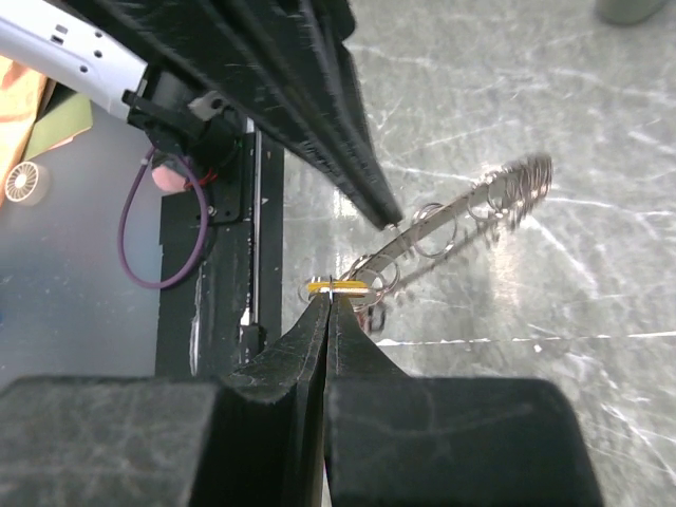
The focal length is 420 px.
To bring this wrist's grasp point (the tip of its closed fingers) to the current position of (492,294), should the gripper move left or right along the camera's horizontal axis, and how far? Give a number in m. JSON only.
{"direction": "right", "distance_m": 0.148}

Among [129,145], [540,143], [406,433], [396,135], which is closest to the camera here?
[406,433]

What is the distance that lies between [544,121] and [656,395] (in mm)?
274

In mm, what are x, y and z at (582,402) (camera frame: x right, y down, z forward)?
(208, 133, 360)

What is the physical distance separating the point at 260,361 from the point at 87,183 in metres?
0.606

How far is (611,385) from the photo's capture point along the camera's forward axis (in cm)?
35.8

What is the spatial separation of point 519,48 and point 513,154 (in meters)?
0.128

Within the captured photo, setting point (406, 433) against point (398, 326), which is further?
point (398, 326)

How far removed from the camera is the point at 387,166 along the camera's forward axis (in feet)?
1.517

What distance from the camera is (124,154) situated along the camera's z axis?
567mm

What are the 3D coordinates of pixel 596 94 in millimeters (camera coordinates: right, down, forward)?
(256, -160, 419)

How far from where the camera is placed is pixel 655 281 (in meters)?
0.367

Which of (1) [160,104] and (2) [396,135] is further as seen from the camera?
(2) [396,135]

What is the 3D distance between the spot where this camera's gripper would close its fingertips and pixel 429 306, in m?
0.282

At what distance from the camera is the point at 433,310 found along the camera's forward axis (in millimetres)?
413

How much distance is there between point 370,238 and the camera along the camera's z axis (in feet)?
1.471

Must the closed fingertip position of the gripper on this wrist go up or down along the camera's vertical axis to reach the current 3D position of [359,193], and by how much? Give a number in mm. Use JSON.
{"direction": "up", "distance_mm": 38}

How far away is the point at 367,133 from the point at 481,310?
0.286m

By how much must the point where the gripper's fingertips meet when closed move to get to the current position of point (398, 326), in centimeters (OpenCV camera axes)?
(5.9, 5.7, 26.9)

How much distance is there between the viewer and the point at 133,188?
0.542 m

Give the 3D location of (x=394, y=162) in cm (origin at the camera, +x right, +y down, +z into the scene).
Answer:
(5.4, -9.9, 46.2)

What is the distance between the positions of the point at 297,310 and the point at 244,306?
6.4 cm

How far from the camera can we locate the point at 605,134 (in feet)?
1.339

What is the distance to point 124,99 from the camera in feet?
1.230

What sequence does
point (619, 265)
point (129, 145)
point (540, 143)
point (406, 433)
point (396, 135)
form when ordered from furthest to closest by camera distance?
point (129, 145), point (396, 135), point (540, 143), point (619, 265), point (406, 433)

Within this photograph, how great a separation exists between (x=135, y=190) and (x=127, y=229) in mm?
53

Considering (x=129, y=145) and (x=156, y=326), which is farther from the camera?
(x=129, y=145)
